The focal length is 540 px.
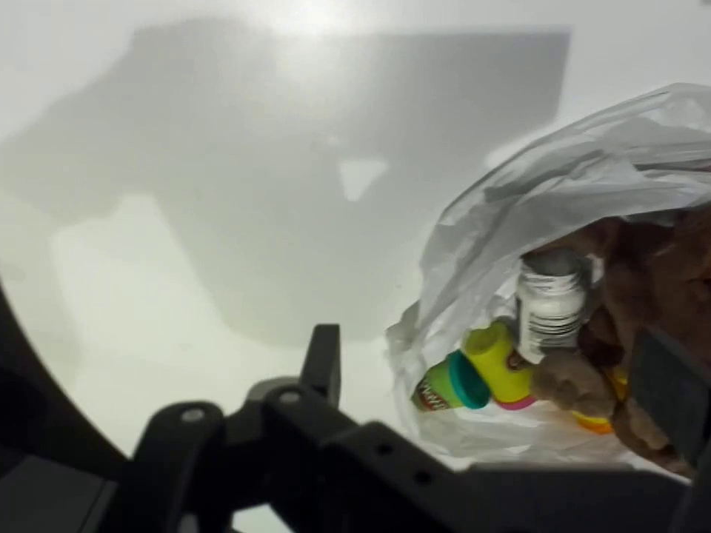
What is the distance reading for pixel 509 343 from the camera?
1.298 feet

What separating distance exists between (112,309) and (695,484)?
0.488 metres

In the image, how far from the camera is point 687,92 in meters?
0.299

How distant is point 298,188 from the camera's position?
381 mm

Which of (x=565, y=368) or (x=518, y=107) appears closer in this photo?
(x=518, y=107)

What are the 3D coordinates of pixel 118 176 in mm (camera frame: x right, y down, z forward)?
(-167, -64, 394)

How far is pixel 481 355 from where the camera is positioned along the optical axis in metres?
0.396

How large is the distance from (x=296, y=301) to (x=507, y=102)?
0.231 meters

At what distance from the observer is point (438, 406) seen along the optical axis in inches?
17.29

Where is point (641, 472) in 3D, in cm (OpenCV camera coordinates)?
(4.9, 3.6, 9.1)

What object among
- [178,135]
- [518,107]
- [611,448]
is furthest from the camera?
[611,448]

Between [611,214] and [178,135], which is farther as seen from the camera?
[178,135]

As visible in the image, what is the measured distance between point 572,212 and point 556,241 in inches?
1.71

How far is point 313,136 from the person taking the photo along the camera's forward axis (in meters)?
0.353

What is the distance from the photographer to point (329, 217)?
393 mm

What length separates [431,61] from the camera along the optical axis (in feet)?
1.022

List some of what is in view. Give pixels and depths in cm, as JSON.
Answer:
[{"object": "brown plush animal", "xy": [672, 289], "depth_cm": 31.9}, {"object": "teal lid", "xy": [470, 381], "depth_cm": 42.0}, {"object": "printed label", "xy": [552, 307], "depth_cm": 36.0}]

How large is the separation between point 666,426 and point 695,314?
0.721ft
